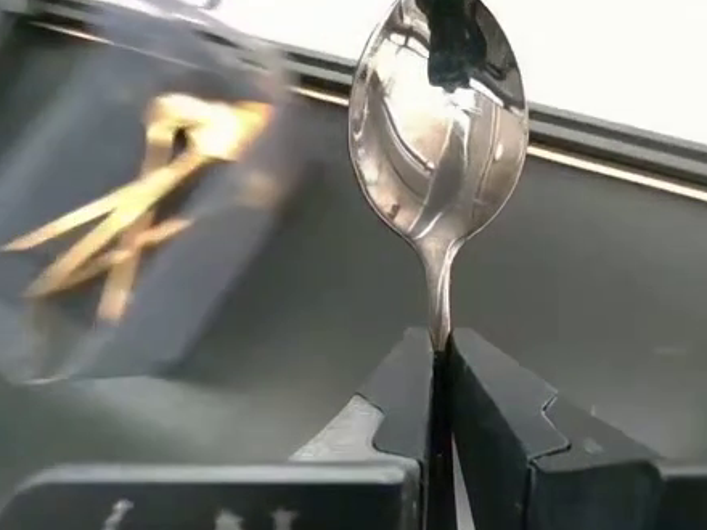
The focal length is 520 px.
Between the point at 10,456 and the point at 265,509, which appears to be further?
the point at 10,456

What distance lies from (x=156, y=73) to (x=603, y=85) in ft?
0.916

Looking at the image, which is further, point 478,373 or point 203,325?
point 203,325

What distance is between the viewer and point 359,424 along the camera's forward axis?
0.216ft

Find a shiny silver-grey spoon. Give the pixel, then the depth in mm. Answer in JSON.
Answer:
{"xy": [437, 111], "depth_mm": 106}

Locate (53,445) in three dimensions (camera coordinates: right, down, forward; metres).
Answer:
(-0.181, 0.110, 0.332)

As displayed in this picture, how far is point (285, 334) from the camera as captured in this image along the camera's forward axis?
0.318m

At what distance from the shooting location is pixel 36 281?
313 mm

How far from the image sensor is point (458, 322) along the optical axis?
296 mm

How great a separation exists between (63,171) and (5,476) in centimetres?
18.8

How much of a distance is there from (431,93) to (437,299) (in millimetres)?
42

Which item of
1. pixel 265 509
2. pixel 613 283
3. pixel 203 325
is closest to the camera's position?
pixel 265 509

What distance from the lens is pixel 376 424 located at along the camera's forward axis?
0.215ft

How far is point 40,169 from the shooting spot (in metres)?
0.316

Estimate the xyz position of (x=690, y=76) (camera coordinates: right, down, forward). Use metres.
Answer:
(0.208, -0.117, 0.304)

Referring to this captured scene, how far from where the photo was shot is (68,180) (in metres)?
0.321

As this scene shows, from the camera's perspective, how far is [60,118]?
33.4cm

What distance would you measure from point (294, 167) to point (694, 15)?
274 mm
